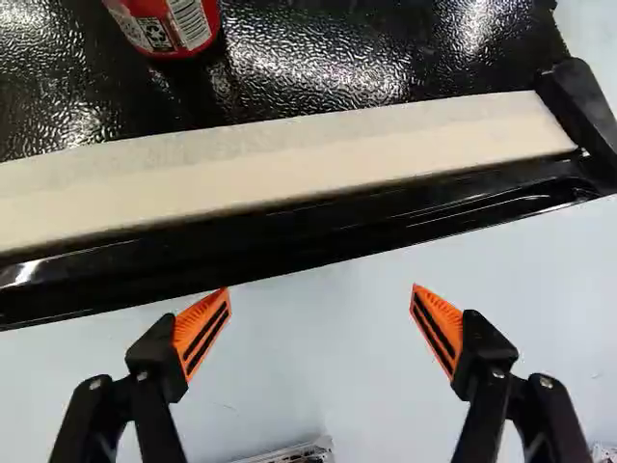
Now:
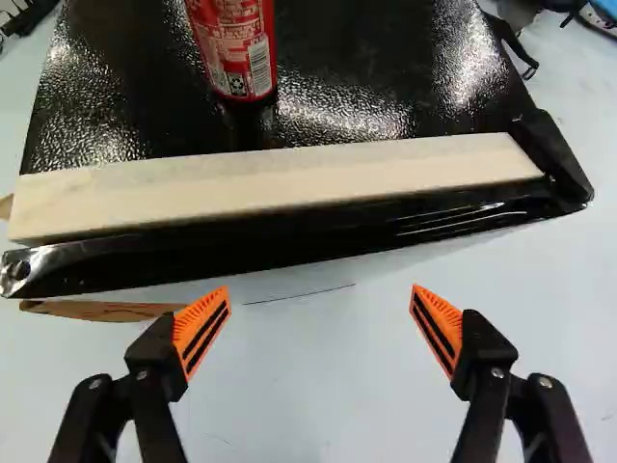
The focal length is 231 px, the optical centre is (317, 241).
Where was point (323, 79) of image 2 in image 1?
[286, 19]
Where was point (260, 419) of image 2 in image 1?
[263, 388]
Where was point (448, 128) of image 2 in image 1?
[459, 86]
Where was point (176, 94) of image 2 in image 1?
[83, 55]
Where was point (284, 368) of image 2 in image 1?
[283, 342]
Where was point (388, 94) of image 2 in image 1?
[378, 38]
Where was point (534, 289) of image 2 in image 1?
[533, 255]
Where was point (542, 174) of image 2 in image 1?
[574, 146]
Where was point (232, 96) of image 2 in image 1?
[156, 53]
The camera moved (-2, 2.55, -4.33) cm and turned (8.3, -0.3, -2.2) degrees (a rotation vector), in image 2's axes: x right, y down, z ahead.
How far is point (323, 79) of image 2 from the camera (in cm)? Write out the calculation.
Same point in image 1: (286, 19)
Lens distortion: small
Corrected for the turn = (286, 19) rotated by (-8.3, 0.3, 2.2) degrees = (298, 75)
Disparity in x = 298 - 323 = -25 px
Pixels from centre = 298 - 317 = -19 px
Depth = (focal length × move right - pixels from centre × move ahead) / disparity = (231 × (-2) - (-19) × (-4.33)) / (-25) = (-462 - 82.27) / (-25) = -544.27 / (-25) = 21.8 cm
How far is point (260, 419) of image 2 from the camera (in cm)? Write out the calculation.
Same point in image 1: (263, 388)
Lens distortion: small
Corrected for the turn = (263, 388) rotated by (-8.3, 0.3, 2.2) degrees = (251, 437)
Disparity in y = 437 - 419 = 18 px
Pixels from centre = 437 - 241 = 196 px
Depth = (focal length × move down - pixels from centre × move ahead) / disparity = (231 × 2.55 - 196 × (-4.33)) / 18 = (589.05 - (-848.68)) / 18 = 1437.73 / 18 = 79.9 cm
